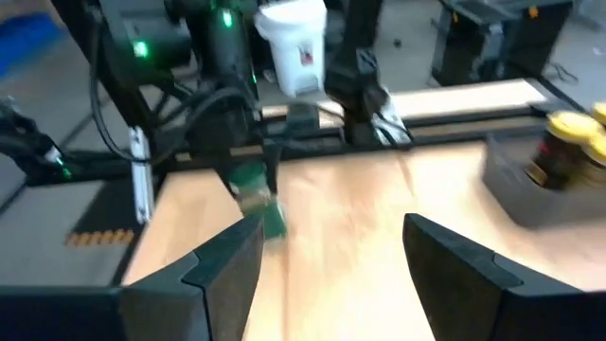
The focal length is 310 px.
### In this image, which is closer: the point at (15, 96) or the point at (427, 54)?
the point at (427, 54)

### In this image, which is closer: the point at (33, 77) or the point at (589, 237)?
the point at (589, 237)

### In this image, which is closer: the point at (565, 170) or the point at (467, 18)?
the point at (565, 170)

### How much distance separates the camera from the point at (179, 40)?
0.9 feet

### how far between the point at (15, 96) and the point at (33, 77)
1.6 feet

